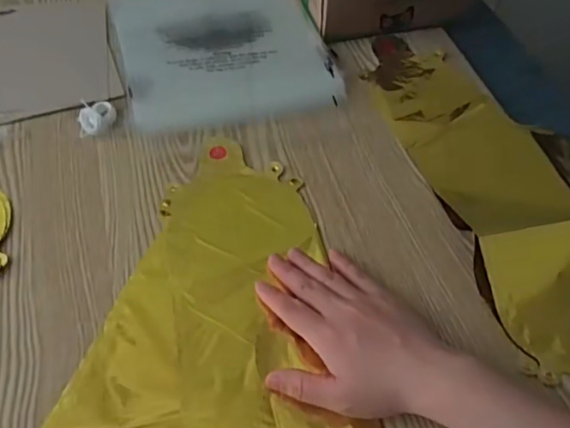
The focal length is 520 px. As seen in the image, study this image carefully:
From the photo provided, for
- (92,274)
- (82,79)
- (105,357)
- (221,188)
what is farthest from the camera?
(82,79)

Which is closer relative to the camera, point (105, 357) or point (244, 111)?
point (105, 357)

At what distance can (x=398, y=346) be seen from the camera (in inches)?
13.48

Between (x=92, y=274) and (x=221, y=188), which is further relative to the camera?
(x=221, y=188)

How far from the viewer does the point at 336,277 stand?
396 millimetres

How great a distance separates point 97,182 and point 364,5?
12.97 inches

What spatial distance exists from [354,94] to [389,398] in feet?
1.032

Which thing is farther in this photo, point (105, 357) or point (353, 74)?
point (353, 74)

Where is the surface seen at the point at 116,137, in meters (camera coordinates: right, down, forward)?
(-0.157, -0.072, 0.498)

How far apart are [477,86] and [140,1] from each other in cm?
38.8

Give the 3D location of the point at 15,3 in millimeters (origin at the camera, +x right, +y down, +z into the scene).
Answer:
(-307, -241, 611)

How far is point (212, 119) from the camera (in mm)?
514

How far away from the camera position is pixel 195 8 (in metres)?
0.600

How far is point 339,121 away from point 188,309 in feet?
0.769

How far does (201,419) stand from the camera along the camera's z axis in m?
0.352

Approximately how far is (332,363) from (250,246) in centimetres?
12.6

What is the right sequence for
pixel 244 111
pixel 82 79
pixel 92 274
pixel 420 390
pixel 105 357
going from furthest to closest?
pixel 82 79, pixel 244 111, pixel 92 274, pixel 105 357, pixel 420 390

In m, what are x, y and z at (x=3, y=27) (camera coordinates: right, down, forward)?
(-0.311, -0.207, 0.592)

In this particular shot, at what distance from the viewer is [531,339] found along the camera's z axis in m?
0.388

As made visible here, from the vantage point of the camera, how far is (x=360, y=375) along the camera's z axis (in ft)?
1.109

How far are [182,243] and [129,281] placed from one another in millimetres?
50

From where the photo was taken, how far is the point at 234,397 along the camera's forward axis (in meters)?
0.361

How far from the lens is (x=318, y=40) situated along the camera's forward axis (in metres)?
0.569
